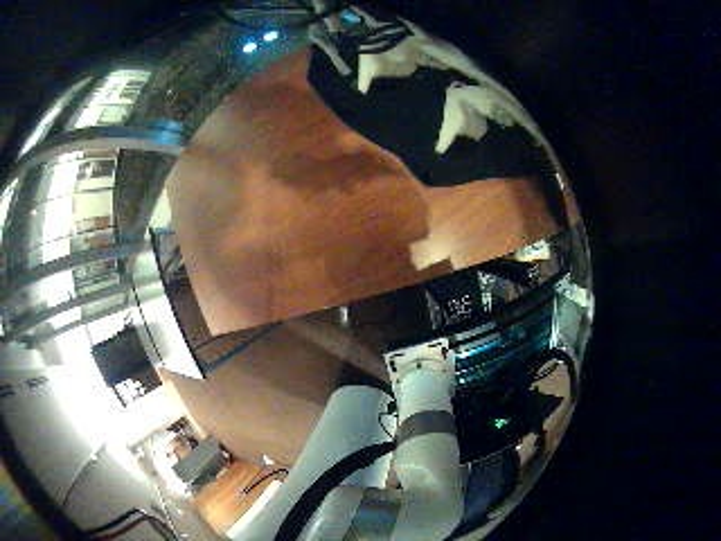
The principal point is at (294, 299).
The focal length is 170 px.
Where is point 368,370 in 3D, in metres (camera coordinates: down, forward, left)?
(0.500, 1.075, -0.528)

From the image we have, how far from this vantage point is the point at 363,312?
987 millimetres

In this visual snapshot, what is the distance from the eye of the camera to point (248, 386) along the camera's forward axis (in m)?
1.863

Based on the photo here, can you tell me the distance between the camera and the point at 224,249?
0.375 m

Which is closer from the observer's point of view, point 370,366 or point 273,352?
point 370,366

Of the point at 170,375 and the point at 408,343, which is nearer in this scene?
the point at 408,343

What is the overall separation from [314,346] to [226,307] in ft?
3.061

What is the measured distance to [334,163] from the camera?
8.38 inches

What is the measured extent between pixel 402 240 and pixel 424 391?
0.239 m

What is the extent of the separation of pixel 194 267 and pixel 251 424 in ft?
9.055

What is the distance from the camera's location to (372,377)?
3.512 feet

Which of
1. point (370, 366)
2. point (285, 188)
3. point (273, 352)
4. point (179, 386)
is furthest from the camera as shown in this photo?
point (179, 386)

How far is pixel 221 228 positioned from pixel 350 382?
128.4 cm

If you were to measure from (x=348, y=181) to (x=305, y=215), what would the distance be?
87 millimetres

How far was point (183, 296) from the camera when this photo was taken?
82.44 inches

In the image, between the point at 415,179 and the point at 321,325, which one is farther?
the point at 321,325

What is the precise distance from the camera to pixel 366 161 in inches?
7.51

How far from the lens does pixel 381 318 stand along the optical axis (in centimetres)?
94.3

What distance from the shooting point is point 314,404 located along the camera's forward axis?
1.426 m

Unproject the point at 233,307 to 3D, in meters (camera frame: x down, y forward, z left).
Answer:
(0.020, 0.415, 0.153)

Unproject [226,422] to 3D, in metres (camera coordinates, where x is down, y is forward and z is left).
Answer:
(2.474, 2.783, 1.344)

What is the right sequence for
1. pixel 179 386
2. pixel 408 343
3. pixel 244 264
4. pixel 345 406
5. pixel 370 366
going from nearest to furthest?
1. pixel 408 343
2. pixel 244 264
3. pixel 345 406
4. pixel 370 366
5. pixel 179 386

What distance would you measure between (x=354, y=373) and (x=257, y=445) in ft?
9.112
